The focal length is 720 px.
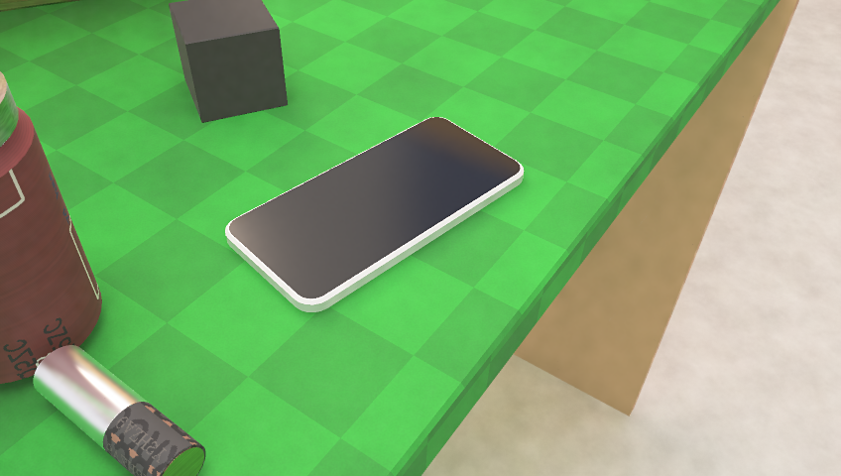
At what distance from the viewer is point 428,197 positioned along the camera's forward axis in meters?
0.358

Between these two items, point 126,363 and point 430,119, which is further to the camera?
point 430,119

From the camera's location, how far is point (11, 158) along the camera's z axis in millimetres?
235

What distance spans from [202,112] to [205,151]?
0.028 meters

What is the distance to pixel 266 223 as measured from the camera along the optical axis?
0.341 m

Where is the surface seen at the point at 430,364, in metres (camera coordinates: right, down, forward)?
(0.004, 0.051, 0.294)

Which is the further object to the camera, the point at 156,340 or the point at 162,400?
the point at 156,340

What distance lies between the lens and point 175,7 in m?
0.408

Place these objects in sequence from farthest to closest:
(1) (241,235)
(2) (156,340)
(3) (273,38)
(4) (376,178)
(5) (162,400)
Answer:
1. (3) (273,38)
2. (4) (376,178)
3. (1) (241,235)
4. (2) (156,340)
5. (5) (162,400)

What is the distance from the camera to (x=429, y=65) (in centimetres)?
46.8

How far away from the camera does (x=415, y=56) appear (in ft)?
1.565

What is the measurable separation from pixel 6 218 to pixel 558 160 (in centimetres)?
26.9

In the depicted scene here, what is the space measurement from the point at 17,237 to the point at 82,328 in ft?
0.187

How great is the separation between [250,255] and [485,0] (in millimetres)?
310

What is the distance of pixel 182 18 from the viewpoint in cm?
39.9

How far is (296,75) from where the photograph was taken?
0.455 metres

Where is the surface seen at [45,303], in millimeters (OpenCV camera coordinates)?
(-137, 24, 265)
